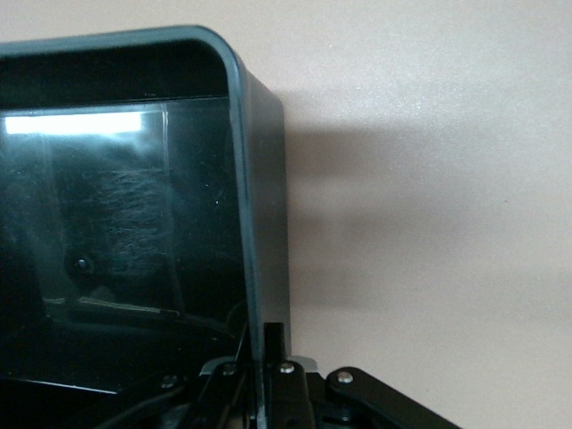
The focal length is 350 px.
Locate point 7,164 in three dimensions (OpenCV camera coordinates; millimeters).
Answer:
(-205, -37, 250)

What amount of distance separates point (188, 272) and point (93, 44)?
0.559 ft

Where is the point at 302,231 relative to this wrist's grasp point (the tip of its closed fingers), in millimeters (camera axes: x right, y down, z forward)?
(20, -49, 59)

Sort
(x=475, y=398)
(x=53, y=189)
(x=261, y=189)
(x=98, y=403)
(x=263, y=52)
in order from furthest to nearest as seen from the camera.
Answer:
(x=53, y=189) → (x=475, y=398) → (x=263, y=52) → (x=261, y=189) → (x=98, y=403)

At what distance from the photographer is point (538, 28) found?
0.567 feet

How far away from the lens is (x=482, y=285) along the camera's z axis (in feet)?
0.683

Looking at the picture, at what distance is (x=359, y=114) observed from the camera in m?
0.199

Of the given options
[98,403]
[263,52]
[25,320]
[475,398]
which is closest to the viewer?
[98,403]

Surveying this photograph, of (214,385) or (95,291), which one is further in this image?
(95,291)

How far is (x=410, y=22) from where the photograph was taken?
0.184 metres

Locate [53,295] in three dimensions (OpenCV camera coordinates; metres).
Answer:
(-0.189, 0.064, 0.276)

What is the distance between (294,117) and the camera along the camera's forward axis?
8.13 inches

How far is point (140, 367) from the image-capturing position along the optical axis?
0.860ft

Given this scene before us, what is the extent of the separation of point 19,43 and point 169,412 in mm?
123

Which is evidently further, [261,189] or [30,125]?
[30,125]

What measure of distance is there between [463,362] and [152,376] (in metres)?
0.198

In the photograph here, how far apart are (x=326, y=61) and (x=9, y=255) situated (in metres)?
0.280

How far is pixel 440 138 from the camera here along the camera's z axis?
0.193 m

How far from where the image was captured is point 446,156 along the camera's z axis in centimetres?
19.5

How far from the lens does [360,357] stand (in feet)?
0.773

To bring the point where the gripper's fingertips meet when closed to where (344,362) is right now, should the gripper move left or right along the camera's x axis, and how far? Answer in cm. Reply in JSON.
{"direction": "right", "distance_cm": 5.0}

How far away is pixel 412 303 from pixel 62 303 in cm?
26.8

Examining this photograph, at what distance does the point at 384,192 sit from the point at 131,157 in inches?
6.55

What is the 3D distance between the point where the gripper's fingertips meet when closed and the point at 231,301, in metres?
0.085

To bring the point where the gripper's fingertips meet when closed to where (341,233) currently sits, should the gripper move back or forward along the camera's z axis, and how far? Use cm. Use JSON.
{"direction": "forward", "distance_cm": 5.4}

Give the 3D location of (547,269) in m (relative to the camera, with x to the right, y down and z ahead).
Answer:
(0.150, 0.031, 0.199)

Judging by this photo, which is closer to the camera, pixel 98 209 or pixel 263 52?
pixel 263 52
